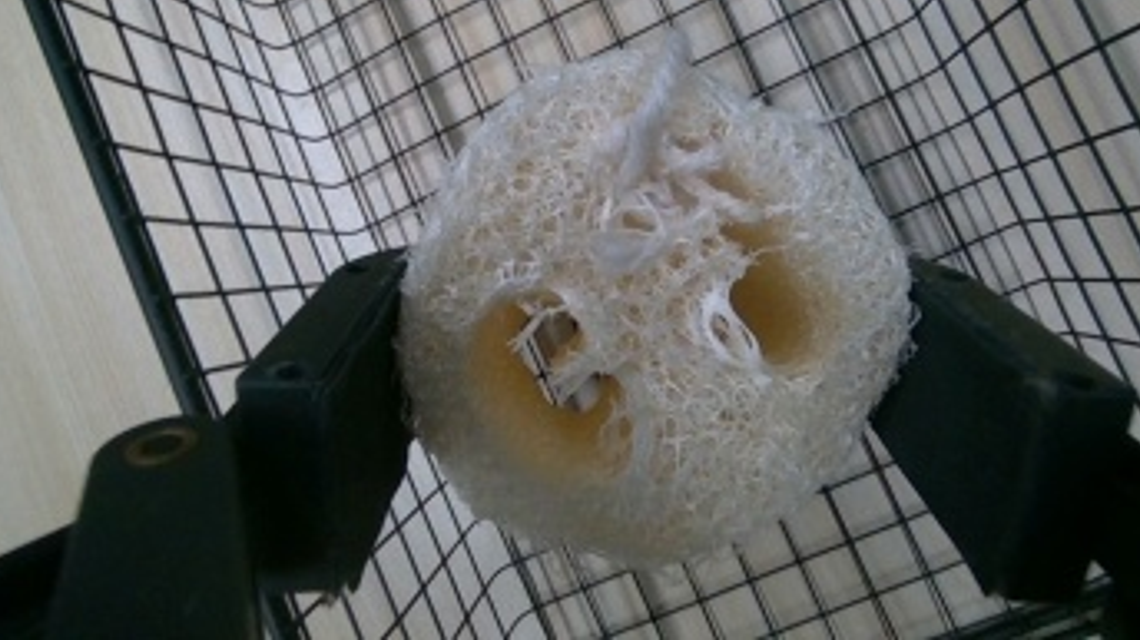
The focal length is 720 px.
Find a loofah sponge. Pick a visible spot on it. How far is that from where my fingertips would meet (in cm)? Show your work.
Where the fingertips would meet: pixel (629, 283), depth ≈ 11.2 cm
Loofah sponge: pixel (654, 336), depth ≈ 7.2 cm
Ahead = object depth - fingertip depth = 7.2 - 11.2 = -4.0 cm
Right of the fingertips ≈ -0.1 cm
Down from the fingertips ≈ 0.3 cm
Straight-line distance = √(ahead² + right² + down²) = √((-4.0)² + (-0.1)² + 0.3²) = 4.0 cm
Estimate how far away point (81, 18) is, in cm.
20.1
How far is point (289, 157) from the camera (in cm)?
19.1
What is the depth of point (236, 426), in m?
0.066
